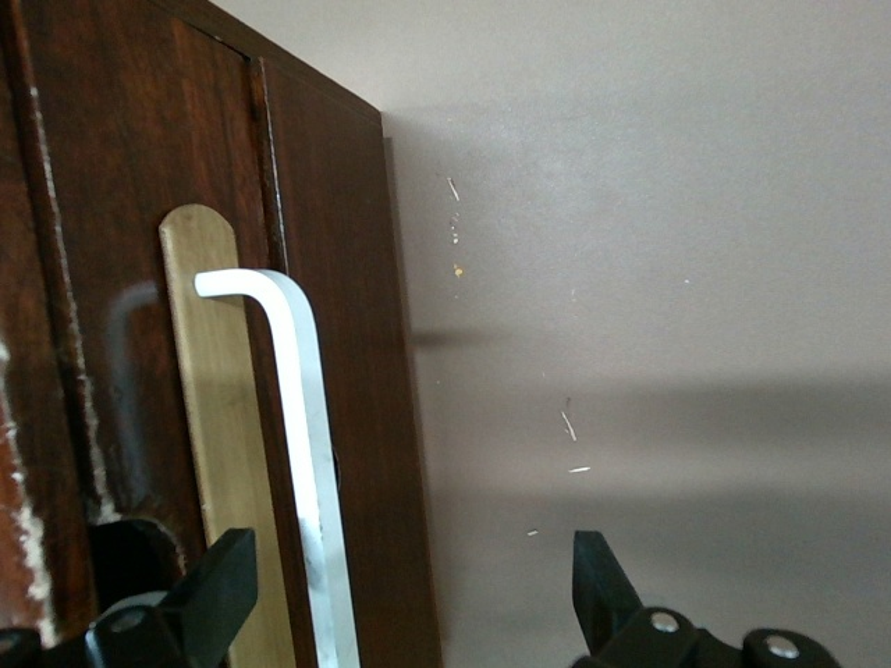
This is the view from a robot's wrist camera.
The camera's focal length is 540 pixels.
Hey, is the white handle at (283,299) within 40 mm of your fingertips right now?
No
